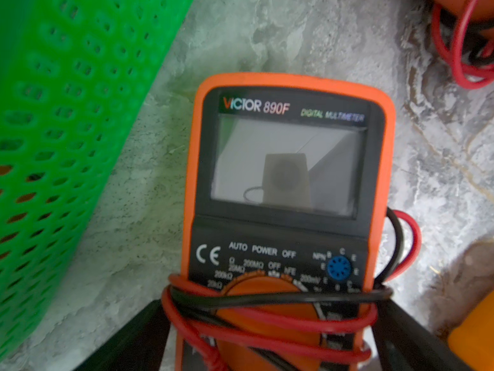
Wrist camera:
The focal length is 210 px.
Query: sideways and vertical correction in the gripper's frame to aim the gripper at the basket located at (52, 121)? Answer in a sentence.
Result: Move the gripper 75 millimeters left and 73 millimeters up.
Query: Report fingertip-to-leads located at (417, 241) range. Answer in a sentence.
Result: I estimate 83 millimeters.
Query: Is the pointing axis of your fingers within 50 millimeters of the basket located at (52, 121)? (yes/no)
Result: no
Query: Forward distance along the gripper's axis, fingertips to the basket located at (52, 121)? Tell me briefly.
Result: Still 13 millimeters.
